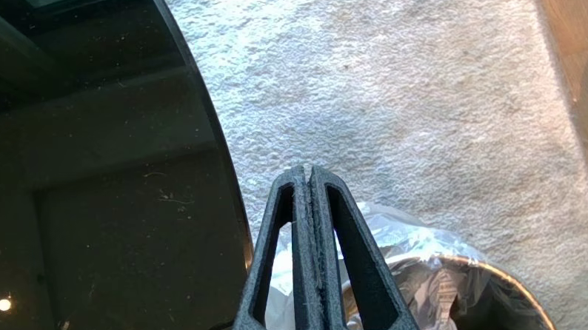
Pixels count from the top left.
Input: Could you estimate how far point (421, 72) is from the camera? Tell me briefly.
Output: About 70.6 cm.
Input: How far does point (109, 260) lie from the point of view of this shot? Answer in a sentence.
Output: I'd estimate 25.0 cm.
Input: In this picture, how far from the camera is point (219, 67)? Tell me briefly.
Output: Estimated at 71.6 cm.
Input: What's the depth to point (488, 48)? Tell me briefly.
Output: About 70.9 cm from the camera.
